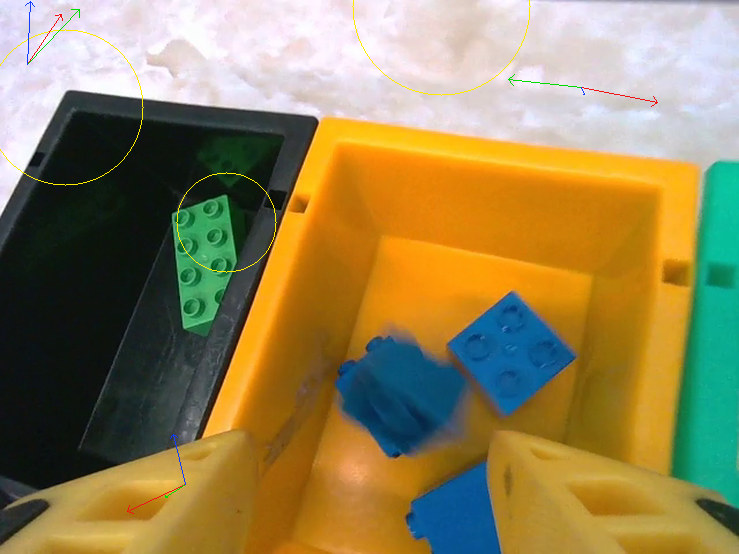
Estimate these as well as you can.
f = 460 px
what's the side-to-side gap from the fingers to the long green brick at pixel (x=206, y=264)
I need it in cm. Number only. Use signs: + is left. 7.9
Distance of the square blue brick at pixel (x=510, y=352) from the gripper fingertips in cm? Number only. 8.0
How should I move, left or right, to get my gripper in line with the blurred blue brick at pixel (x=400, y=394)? right
